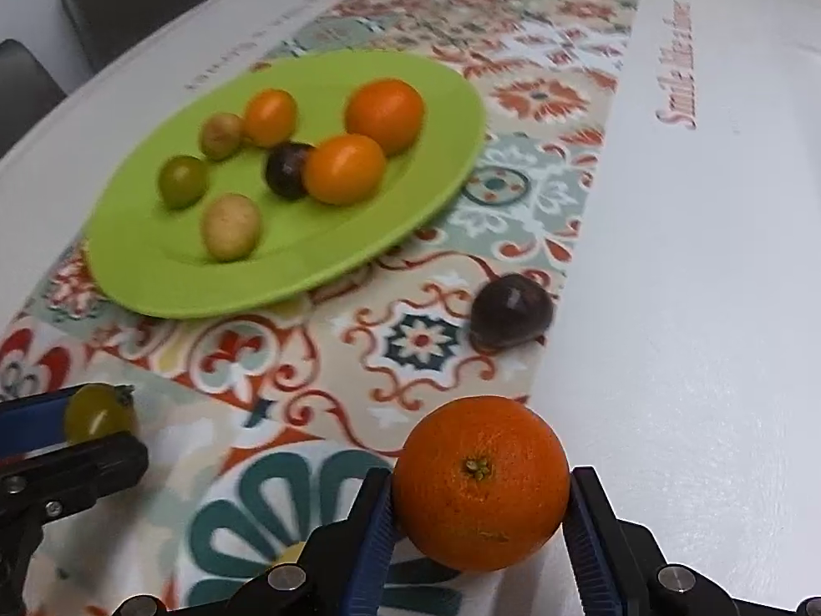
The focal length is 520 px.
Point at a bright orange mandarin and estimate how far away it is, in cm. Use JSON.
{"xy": [479, 473], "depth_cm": 10.4}
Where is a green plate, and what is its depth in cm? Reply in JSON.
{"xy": [149, 262], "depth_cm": 19.8}
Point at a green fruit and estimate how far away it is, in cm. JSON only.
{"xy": [182, 182], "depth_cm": 21.9}
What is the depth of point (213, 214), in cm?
19.1
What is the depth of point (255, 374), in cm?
17.7
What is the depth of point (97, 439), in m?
0.12
